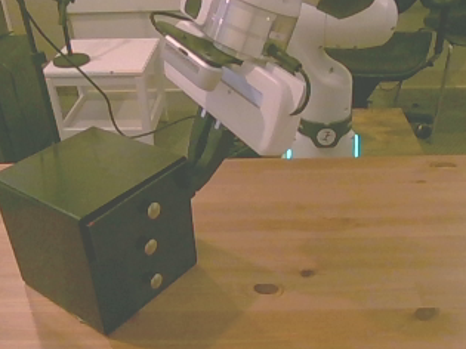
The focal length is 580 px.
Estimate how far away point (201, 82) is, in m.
0.62
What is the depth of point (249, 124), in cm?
57.0
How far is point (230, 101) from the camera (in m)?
0.59
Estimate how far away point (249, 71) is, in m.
0.57
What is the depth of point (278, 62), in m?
0.55
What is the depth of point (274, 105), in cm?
54.3
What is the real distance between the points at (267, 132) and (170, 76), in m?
0.17
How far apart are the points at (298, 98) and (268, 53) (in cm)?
5.9
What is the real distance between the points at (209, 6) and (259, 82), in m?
0.09
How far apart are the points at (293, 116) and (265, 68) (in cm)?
5.4
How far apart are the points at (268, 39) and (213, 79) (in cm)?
8.1
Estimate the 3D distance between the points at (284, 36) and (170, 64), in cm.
15.7
